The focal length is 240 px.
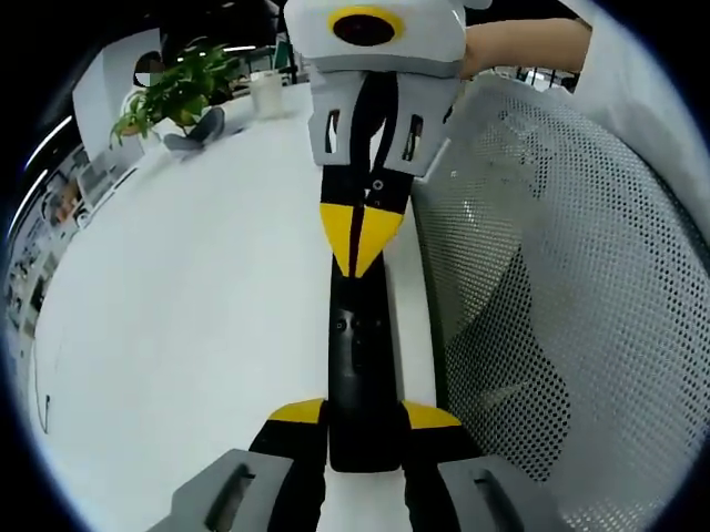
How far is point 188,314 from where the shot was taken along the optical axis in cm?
15.6

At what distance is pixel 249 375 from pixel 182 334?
0.077 meters

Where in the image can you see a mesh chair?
(555, 310)

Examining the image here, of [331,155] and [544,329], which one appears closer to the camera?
[331,155]

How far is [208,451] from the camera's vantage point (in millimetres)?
99

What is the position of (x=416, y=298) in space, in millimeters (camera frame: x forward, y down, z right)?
(164, 9, 34)

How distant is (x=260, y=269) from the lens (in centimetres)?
18.1

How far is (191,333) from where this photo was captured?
147 millimetres

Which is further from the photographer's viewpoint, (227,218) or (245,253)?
(227,218)

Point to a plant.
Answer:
(166, 100)

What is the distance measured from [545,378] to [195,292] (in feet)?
0.952

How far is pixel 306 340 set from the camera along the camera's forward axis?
0.148 meters

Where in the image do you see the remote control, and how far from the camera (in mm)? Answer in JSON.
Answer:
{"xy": [361, 366], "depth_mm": 123}

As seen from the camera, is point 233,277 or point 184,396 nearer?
point 184,396

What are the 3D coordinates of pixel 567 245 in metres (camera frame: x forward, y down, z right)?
(0.119, -0.029, 0.140)

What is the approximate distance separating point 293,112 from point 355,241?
23.18 inches

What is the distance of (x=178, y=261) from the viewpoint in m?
0.189

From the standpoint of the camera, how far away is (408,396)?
5.00 inches

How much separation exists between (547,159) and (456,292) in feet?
0.469

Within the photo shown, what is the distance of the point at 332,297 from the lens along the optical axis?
0.490 feet

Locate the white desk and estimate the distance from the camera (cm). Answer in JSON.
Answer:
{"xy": [200, 333], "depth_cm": 14.7}
